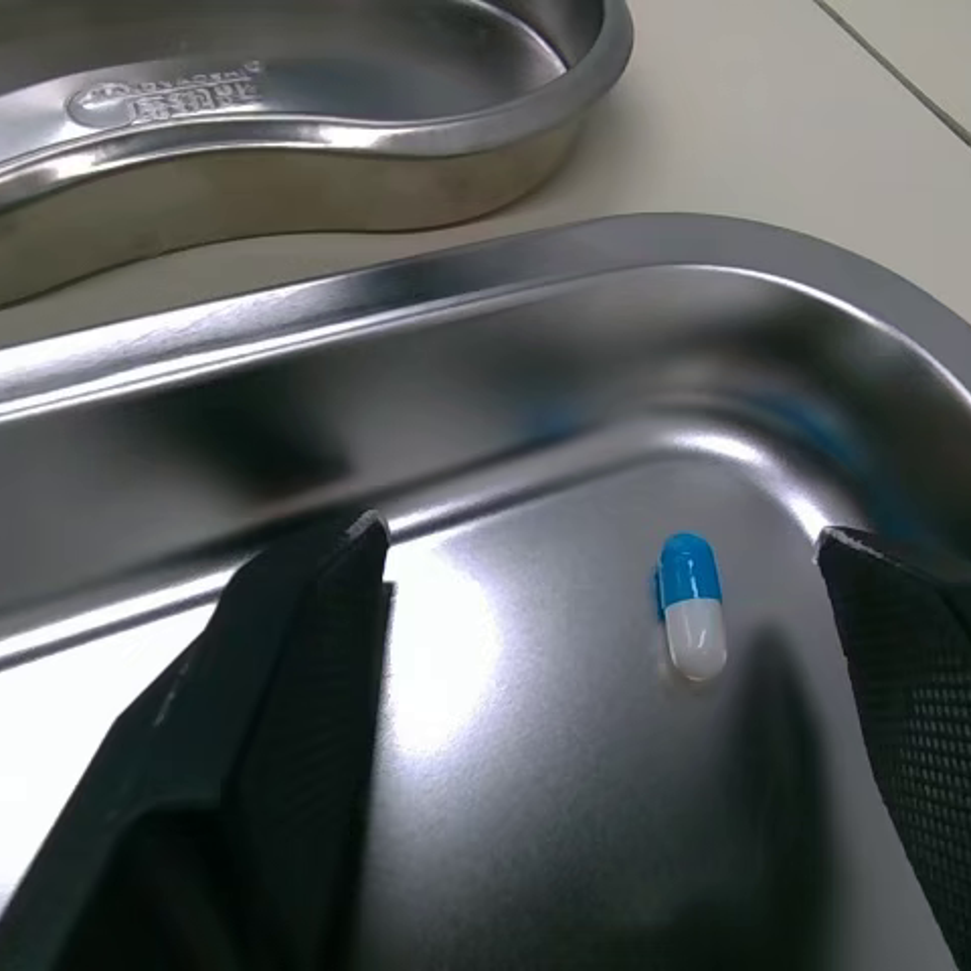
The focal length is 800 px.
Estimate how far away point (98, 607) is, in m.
0.098
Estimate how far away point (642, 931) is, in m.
0.088
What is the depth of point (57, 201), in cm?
11.1
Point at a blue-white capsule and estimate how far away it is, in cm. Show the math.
Position in the image: (686, 571)
Opposite edges: (680, 534), (704, 678)
Size in the image = √((704 - 680)² + (678 - 534)²) = 146 px
True size ≈ 2.0 cm
Distance from the camera = focal length × true size / size in the image = 800 × 2.0 / 146 = 11.0 cm
